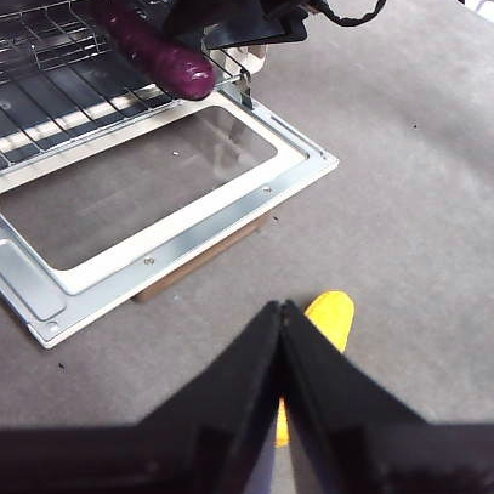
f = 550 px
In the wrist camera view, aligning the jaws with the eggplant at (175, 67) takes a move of 0.082 m left and 0.024 m up.
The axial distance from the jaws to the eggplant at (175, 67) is 0.335 m.
